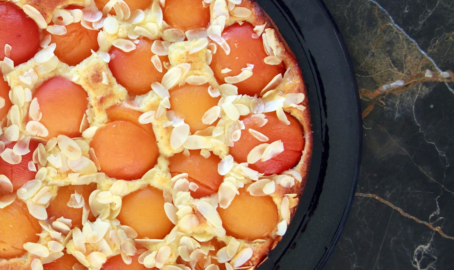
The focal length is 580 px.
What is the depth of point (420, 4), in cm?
42.9
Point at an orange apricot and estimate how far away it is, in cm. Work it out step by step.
Location: (242, 58)
Opposite edges: (225, 28), (262, 88)
Apparent size = sqrt((262 - 225)**2 + (88 - 28)**2) = 70 px
True size ~ 4.5 cm
Distance from the camera = focal length * true size / apparent size = 580 * 4.5 / 70 = 37.3 cm
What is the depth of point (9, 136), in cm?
35.3
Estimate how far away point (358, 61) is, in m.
0.435
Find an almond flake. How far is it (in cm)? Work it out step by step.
Location: (239, 76)
Opposite edges: (225, 82), (252, 72)
Apparent size = sqrt((252 - 225)**2 + (82 - 72)**2) = 29 px
True size ~ 1.8 cm
Distance from the camera = focal length * true size / apparent size = 580 * 1.8 / 29 = 36.0 cm
